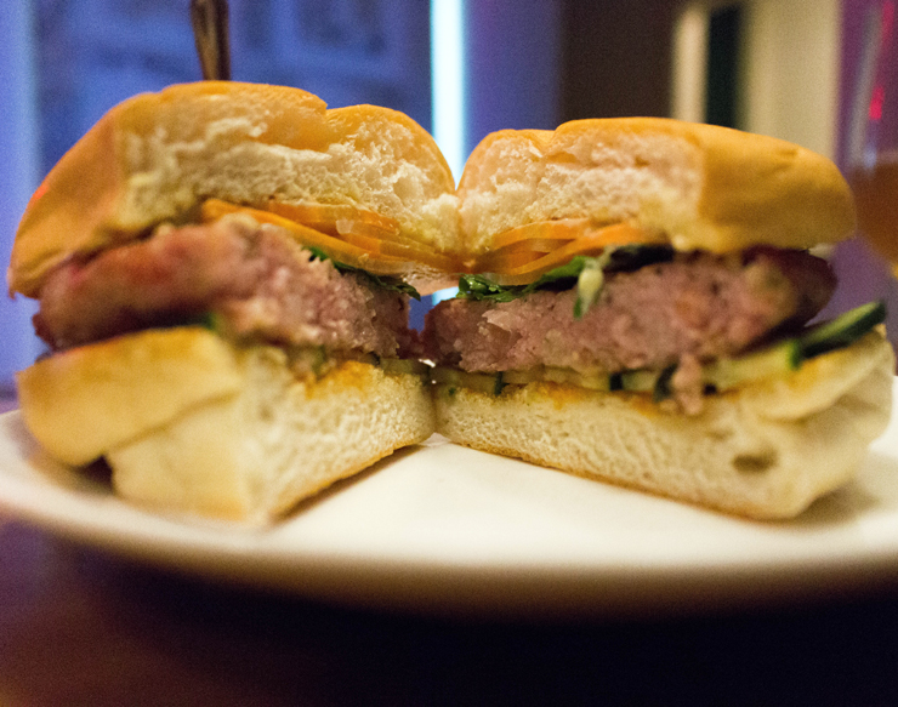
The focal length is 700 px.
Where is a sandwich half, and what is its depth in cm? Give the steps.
Pixel: (658, 314)
Endpoints: (461, 227), (887, 409)
Span in the image = √((887 - 461)² + (409 - 227)²) = 463 px
Real span ≈ 9.1 cm
Depth = focal length · real span / span in the image = 700 · 9.1 / 463 = 13.8 cm
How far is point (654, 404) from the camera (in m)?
0.142
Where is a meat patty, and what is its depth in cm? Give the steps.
Pixel: (638, 314)
Endpoints: (427, 347), (831, 285)
Span in the image = √((831 - 427)² + (347 - 285)²) = 409 px
Real span ≈ 8.3 cm
Depth = focal length · real span / span in the image = 700 · 8.3 / 409 = 14.2 cm
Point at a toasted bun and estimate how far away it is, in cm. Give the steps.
Pixel: (702, 449)
Endpoints: (439, 431), (884, 427)
Span in the image = √((884 - 439)² + (431 - 427)²) = 445 px
Real span ≈ 8.4 cm
Depth = focal length · real span / span in the image = 700 · 8.4 / 445 = 13.2 cm
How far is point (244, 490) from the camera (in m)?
0.115
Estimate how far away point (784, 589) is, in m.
0.092
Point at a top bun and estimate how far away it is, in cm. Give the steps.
Pixel: (231, 169)
Endpoints: (34, 194), (438, 150)
Span in the image = √((438 - 34)² + (194 - 150)²) = 406 px
Real span ≈ 7.9 cm
Depth = focal length · real span / span in the image = 700 · 7.9 / 406 = 13.6 cm
